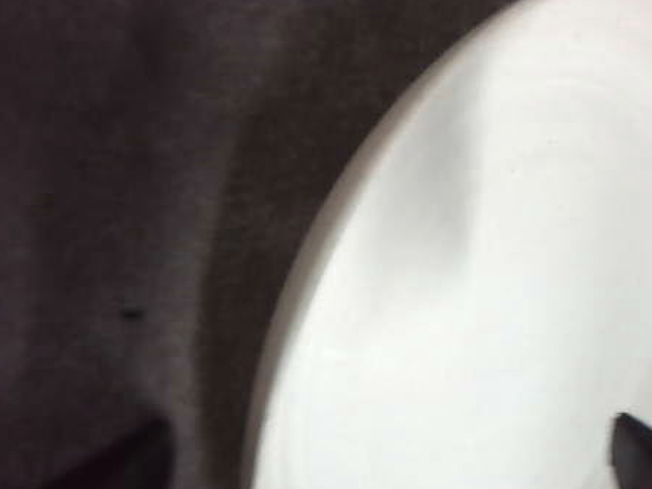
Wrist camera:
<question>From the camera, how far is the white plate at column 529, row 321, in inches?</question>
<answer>approximately 7.1 in</answer>
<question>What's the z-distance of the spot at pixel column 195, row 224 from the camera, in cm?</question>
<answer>approximately 12.2 cm</answer>
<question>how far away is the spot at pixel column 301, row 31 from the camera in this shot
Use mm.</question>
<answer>approximately 125 mm</answer>
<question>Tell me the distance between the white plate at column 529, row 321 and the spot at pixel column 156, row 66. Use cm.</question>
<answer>approximately 12.0 cm</answer>
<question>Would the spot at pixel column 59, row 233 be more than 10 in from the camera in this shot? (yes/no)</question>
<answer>no</answer>
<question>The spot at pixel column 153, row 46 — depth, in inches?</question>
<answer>approximately 4.4 in</answer>
